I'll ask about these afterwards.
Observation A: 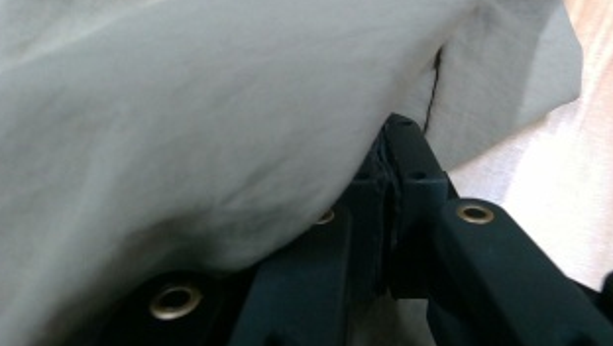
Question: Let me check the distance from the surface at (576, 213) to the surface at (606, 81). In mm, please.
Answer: Around 41mm.

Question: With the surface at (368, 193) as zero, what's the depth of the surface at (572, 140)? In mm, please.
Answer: The surface at (572, 140) is 22mm farther back.

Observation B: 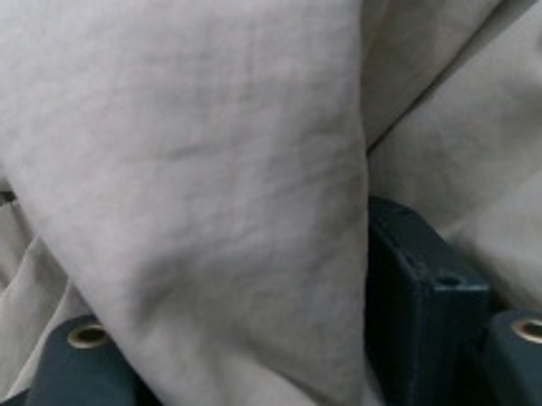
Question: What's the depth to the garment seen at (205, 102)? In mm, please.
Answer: Estimated at 65mm.

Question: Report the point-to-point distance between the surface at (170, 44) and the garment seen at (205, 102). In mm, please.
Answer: Straight line: 8mm.

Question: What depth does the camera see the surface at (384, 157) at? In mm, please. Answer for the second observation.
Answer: 114mm or so.

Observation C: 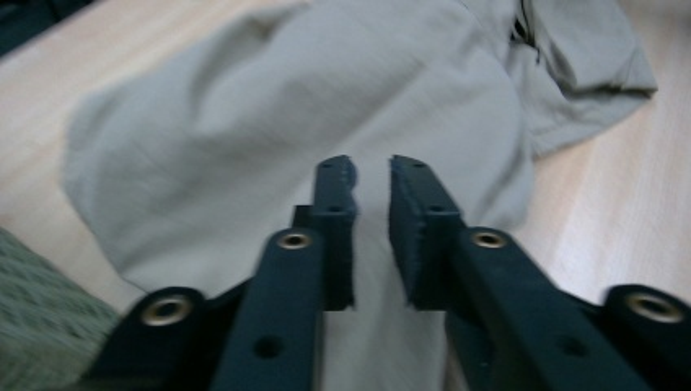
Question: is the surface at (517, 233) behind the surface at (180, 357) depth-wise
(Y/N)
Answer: Y

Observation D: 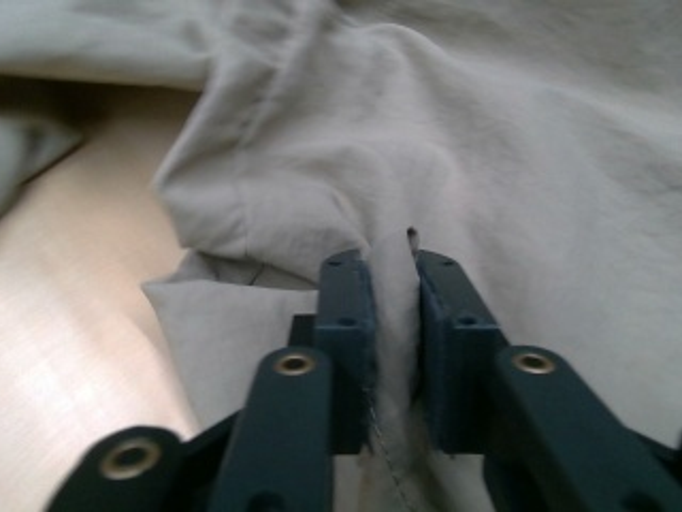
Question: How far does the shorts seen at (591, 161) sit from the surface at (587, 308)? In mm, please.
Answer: Looks like 61mm.

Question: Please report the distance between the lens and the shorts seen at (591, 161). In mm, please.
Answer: Roughly 165mm from the viewpoint.

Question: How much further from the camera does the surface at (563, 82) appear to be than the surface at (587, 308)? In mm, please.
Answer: Something like 49mm.

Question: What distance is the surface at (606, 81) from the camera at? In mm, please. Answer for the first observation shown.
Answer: Its depth is about 115mm.

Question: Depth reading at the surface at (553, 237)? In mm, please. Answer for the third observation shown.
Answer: The surface at (553, 237) sits about 226mm away.

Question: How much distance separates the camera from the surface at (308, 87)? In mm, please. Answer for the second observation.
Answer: The surface at (308, 87) sits about 66mm away.

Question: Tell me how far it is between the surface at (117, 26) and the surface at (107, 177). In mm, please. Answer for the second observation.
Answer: Approximately 18mm.

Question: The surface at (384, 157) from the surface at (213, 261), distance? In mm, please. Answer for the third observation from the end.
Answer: approx 60mm

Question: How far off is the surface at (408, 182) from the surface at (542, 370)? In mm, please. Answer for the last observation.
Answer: About 100mm apart.

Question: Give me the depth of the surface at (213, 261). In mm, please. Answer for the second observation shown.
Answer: The depth is 65mm.

